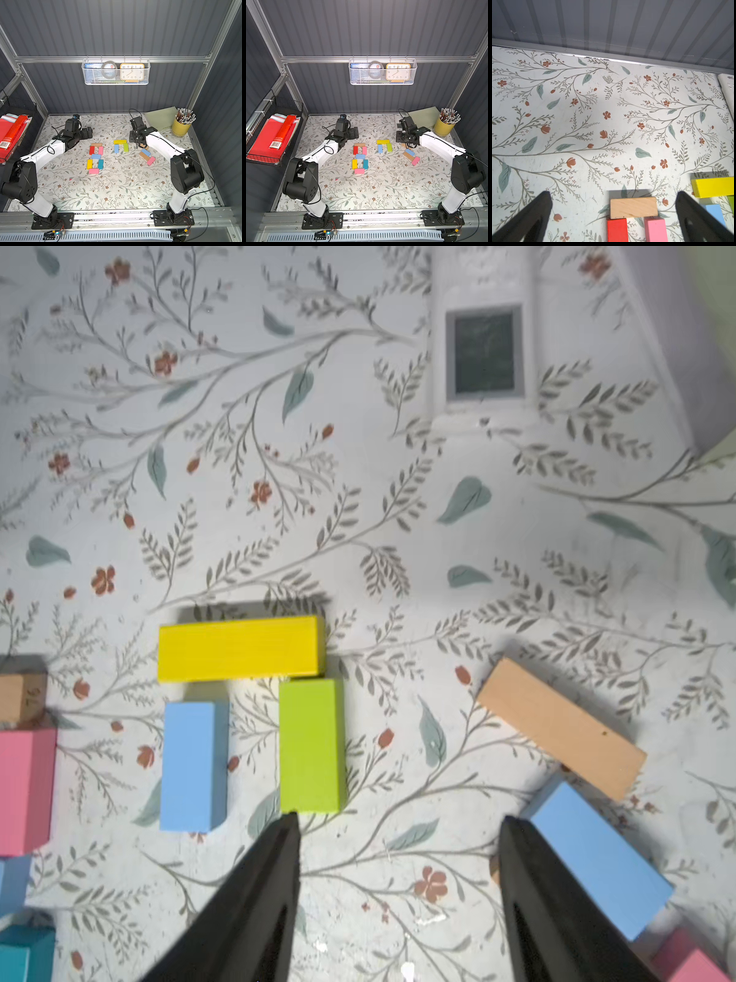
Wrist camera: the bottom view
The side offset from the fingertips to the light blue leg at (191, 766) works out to 0.111 meters to the left.
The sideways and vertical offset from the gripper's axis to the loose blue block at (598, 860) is 0.085 meters to the right and 0.088 meters down.
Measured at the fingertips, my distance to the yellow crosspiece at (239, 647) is 0.152 meters.
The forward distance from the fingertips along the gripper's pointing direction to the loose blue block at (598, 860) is 0.055 meters.
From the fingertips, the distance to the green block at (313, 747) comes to 0.119 meters.
